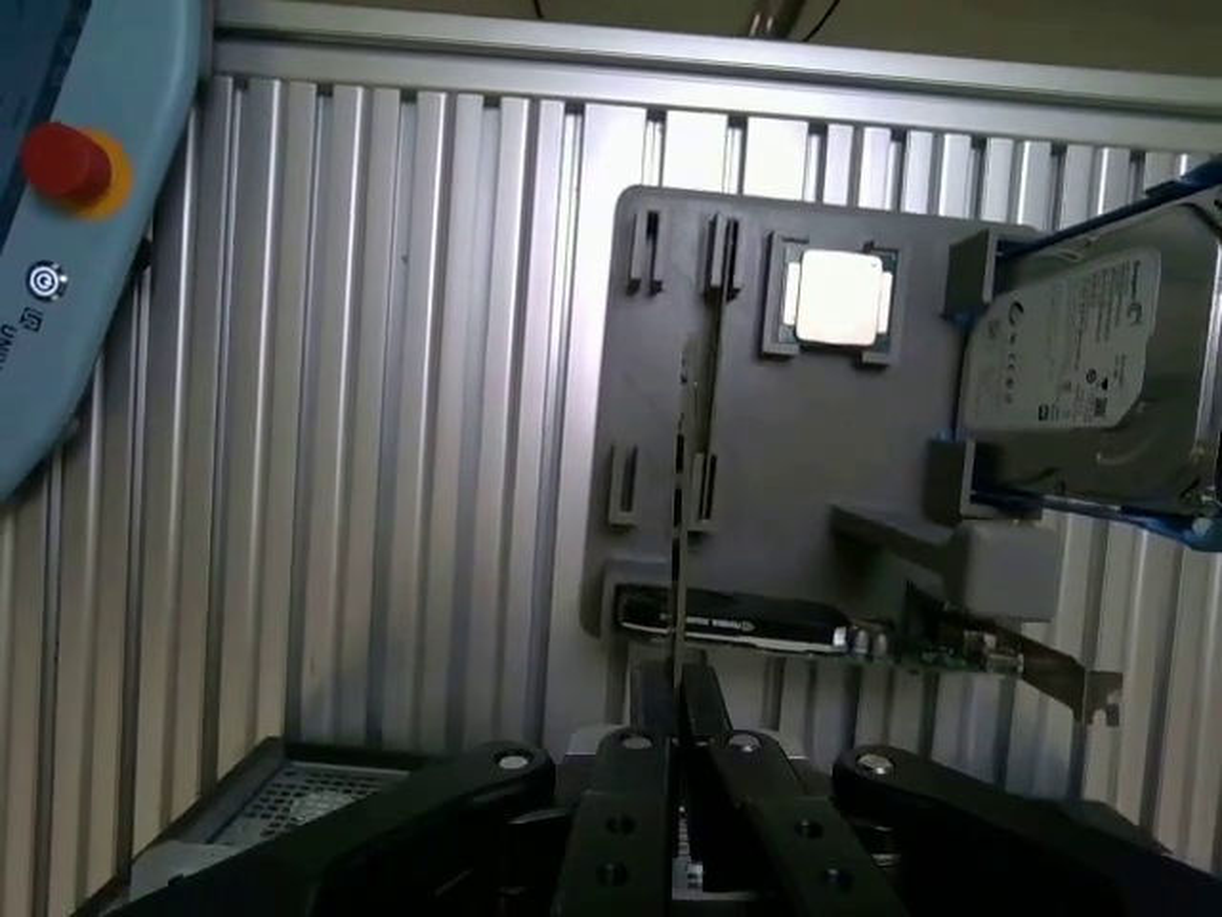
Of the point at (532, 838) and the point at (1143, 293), the point at (532, 838) is higher.
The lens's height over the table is 36.6 cm.
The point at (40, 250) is 4.6 cm above the table.
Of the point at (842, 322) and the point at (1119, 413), the point at (842, 322) is lower.
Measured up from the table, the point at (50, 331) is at 4.3 cm.
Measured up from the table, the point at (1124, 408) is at 12.4 cm.
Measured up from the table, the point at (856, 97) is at 0.0 cm.
